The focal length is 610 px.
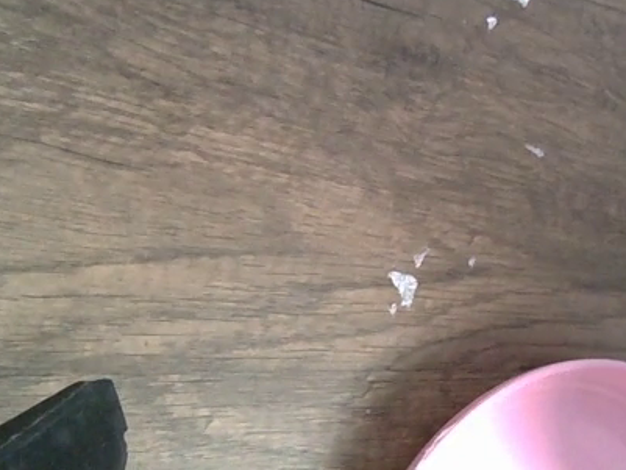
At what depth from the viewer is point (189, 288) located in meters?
0.224

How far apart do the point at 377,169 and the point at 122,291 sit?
10.3 centimetres

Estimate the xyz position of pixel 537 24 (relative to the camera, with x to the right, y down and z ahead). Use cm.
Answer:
(10.2, -9.6, 26.2)

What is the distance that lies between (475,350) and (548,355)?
0.126ft

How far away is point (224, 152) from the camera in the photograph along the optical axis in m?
0.226

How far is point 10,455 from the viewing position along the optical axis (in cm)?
7.5

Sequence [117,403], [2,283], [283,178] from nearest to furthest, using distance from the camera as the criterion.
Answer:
[117,403], [2,283], [283,178]

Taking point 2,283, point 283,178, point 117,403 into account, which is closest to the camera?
point 117,403

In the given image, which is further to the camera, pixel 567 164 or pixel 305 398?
pixel 567 164

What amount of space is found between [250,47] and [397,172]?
0.074 metres

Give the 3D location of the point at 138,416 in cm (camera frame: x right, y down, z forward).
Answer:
(-5.8, 6.1, 22.0)

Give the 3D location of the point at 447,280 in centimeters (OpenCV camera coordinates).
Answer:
(5.6, 1.9, 25.2)

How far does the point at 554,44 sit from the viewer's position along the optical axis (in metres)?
0.265

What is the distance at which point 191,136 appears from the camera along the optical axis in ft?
0.730

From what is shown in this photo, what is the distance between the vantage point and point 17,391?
0.210 m

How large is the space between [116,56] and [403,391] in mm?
165

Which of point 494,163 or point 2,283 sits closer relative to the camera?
point 2,283

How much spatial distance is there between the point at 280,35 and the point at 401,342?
129 millimetres

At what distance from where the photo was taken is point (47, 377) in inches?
8.37

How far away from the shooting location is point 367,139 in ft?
0.791

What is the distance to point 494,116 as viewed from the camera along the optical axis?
257 millimetres

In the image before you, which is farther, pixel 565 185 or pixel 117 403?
pixel 565 185

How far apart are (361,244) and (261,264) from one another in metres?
0.040
